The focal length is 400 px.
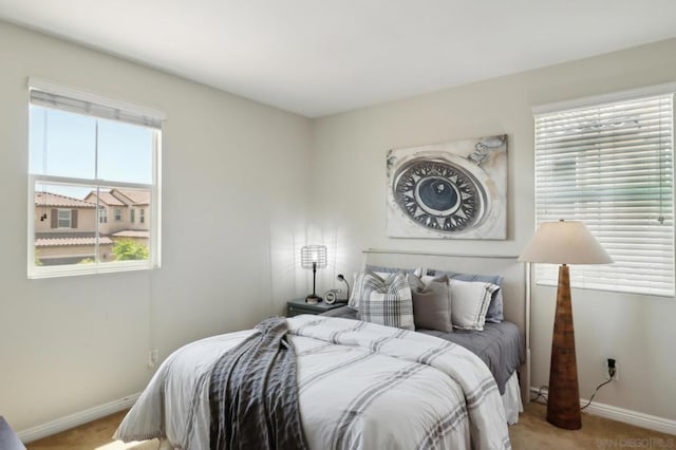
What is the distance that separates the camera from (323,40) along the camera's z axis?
2.68m

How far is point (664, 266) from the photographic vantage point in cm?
268

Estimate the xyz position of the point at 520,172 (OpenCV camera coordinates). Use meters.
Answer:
(1.46, -0.42, 3.23)

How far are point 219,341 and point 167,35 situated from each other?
1960 mm

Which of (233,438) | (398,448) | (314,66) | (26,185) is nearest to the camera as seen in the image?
(398,448)

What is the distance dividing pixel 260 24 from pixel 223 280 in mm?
2149

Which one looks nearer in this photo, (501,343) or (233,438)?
(233,438)

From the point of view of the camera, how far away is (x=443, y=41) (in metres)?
2.69

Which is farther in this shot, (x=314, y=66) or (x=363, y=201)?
(x=363, y=201)

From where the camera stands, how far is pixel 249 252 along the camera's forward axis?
3859 millimetres

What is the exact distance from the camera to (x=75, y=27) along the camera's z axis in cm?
250

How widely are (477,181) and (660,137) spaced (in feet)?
4.02

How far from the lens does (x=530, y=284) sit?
10.4ft

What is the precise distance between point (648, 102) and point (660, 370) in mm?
1802

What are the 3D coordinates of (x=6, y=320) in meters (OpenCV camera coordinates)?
(-1.99, 0.57, 2.42)

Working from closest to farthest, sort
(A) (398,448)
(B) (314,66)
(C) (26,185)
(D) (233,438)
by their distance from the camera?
(A) (398,448) → (D) (233,438) → (C) (26,185) → (B) (314,66)

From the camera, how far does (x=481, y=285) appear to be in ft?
10.00

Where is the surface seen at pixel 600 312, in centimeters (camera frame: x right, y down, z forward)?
(188, 62, 289)

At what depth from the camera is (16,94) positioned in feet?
8.08

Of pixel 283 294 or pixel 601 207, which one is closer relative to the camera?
pixel 601 207

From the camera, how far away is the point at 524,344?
310 centimetres

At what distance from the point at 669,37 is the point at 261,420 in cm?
336

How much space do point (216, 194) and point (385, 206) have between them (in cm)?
160
